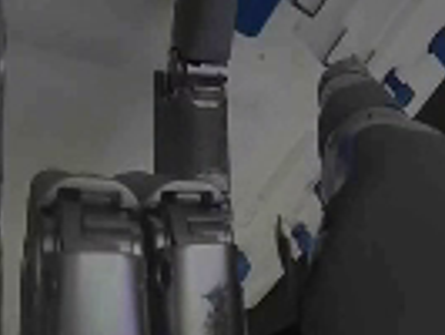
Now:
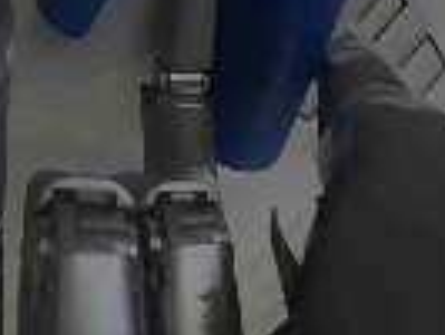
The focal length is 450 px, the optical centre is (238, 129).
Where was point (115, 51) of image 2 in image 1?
out of view
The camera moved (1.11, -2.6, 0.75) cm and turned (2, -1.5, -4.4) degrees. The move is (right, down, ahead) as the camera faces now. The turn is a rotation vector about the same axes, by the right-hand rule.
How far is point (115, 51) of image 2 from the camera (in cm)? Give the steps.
Same point in image 1: out of view, so can't triangulate
Depth ≈ 12.5 cm
